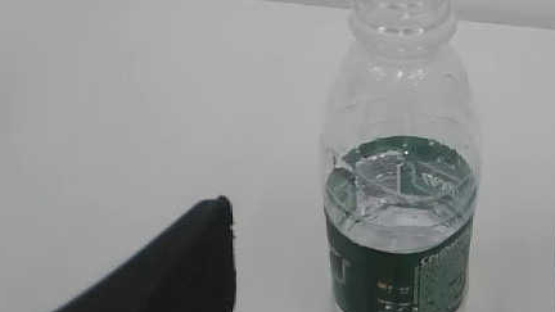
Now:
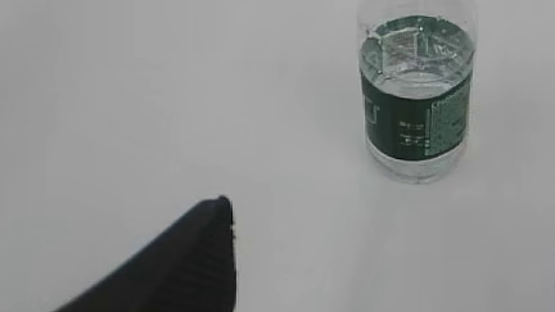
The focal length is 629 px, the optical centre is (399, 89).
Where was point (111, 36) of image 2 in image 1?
[21, 162]
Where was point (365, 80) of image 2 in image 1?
[331, 224]
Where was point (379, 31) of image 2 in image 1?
[350, 158]
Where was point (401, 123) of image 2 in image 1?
[380, 285]
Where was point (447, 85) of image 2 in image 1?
[442, 232]
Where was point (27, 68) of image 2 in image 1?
out of view
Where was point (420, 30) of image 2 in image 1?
[405, 156]
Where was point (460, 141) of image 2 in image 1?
[458, 305]
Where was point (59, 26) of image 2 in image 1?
out of view
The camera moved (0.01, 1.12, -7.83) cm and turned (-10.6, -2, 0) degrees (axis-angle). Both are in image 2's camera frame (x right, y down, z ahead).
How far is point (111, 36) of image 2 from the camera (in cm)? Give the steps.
Same point in image 1: (21, 162)
Lens distortion: small
Without the rotation = (21, 162) rotated by (10.6, 2, 0) degrees = (52, 45)
Shift in x = 52 − 111 = -59 px
Pixels from centre = 52 − 399 = -347 px
Depth = (focal length × move right − pixels from centre × move ahead) ÷ shift = (629 × 0.01 − (-347) × (-7.83)) ÷ (-59) = (6.29 − 2717.01) ÷ (-59) = -2710.72 ÷ (-59) = 45.9 cm
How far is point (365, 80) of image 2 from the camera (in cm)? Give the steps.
Same point in image 1: (331, 224)
Lens distortion: small
Without the rotation = (331, 224) rotated by (10.6, 2, 0) degrees = (354, 105)
Shift in y = 105 − 80 = 25 px
Pixels from centre = 105 − 89 = 16 px
Depth = (focal length × move down − pixels from centre × move ahead) ÷ shift = (629 × 1.12 − 16 × (-7.83)) ÷ 25 = (704.48 − (-125.28)) ÷ 25 = 829.76 ÷ 25 = 33.2 cm
